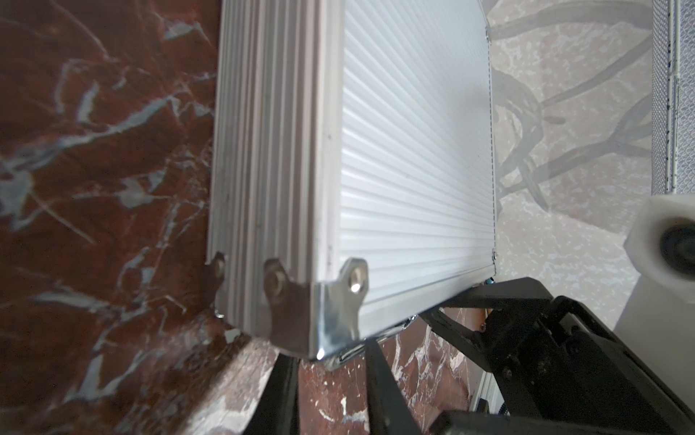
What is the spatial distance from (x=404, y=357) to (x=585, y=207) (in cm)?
41.8

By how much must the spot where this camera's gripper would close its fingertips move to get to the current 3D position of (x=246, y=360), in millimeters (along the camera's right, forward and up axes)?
(-42, 8, -7)

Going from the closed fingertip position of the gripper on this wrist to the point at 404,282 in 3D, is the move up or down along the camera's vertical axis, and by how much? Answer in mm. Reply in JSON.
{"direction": "up", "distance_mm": 29}

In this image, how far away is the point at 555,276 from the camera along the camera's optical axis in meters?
0.46

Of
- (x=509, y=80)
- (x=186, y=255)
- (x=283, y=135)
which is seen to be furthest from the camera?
(x=509, y=80)

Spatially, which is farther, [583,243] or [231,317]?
[583,243]

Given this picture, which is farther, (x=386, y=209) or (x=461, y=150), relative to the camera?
(x=461, y=150)

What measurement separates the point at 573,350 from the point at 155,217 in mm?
200

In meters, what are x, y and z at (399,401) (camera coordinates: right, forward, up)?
(0.014, 0.065, -0.046)

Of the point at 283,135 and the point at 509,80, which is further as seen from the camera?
the point at 509,80

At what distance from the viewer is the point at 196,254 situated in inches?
3.58

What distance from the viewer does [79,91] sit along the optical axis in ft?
0.23

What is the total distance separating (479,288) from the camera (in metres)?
0.15

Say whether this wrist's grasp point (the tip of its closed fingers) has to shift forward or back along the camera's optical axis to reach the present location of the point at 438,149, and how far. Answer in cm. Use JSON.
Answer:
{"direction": "forward", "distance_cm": 2.0}

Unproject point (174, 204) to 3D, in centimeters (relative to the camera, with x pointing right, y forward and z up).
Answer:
(-6.1, 8.6, 0.4)

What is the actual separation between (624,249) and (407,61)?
1.726ft

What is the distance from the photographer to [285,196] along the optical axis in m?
0.06

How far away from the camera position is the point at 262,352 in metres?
0.11

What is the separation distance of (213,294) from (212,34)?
0.312 ft

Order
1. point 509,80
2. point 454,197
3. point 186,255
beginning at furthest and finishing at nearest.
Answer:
point 509,80 → point 454,197 → point 186,255

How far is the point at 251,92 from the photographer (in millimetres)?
74

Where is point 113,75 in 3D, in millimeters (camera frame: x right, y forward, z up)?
(-72, 76, 41)

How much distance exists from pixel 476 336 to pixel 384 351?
6.5 cm

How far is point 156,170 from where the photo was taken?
0.272ft

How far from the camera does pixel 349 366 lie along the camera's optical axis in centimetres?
15.3

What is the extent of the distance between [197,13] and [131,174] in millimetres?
64

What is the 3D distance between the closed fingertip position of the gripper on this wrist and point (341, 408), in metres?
0.08
